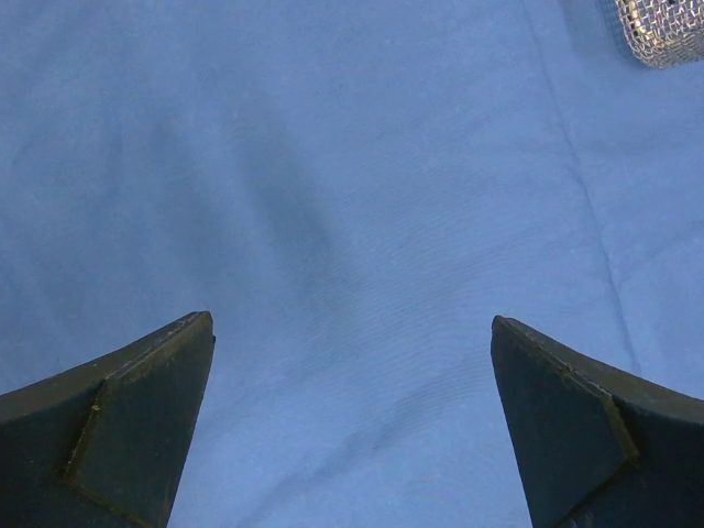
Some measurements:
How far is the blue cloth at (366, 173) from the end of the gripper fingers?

12.9 centimeters

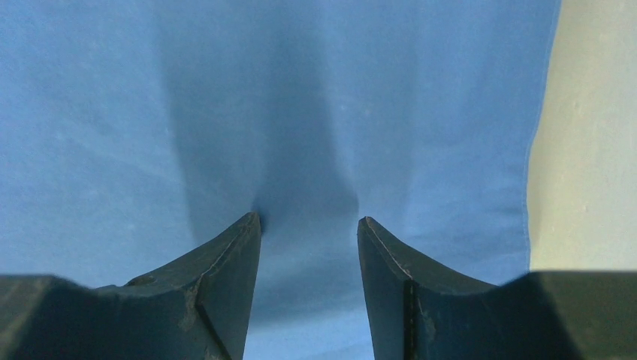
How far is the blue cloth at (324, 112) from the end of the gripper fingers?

5.0 centimeters

